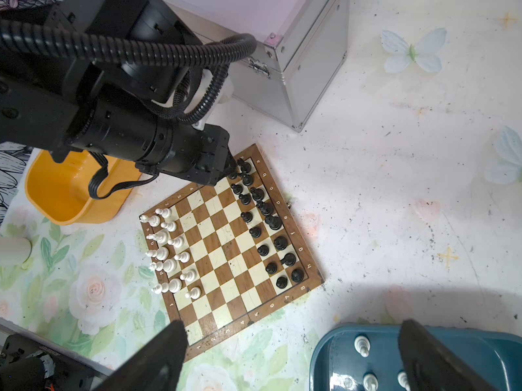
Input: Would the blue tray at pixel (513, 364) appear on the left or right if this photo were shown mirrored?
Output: Left.
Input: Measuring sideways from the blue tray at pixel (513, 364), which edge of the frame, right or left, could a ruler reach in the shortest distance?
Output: Right.
